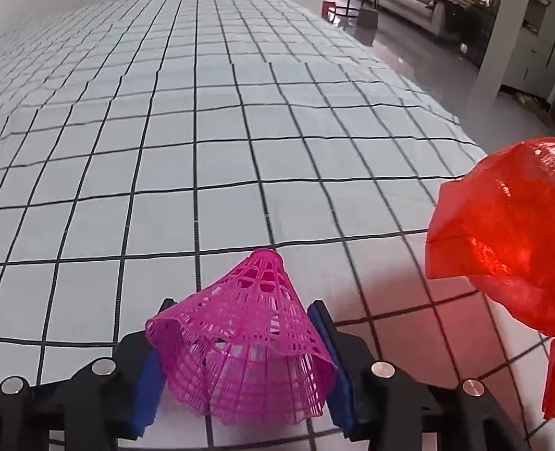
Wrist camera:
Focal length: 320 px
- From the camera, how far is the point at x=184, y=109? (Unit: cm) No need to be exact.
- roughly 24 centimetres
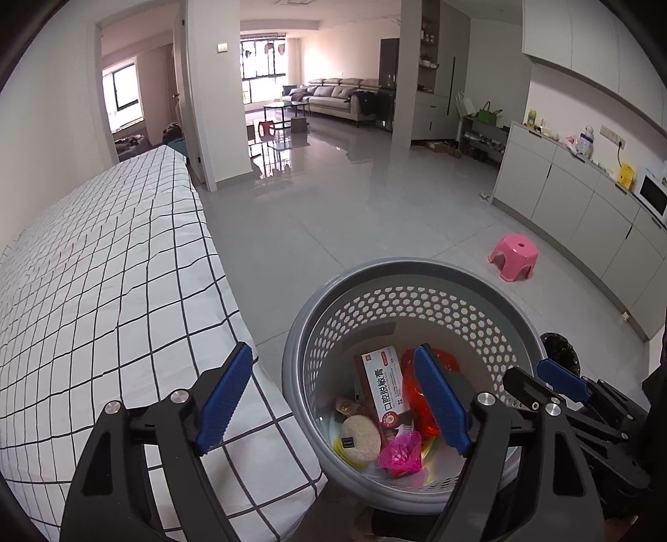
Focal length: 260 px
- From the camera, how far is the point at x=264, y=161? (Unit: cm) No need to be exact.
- roughly 252 centimetres
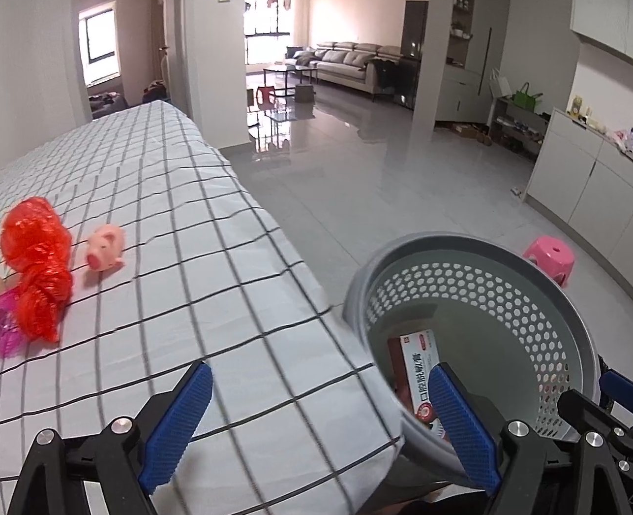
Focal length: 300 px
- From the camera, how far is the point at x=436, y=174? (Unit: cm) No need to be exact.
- roughly 215 centimetres
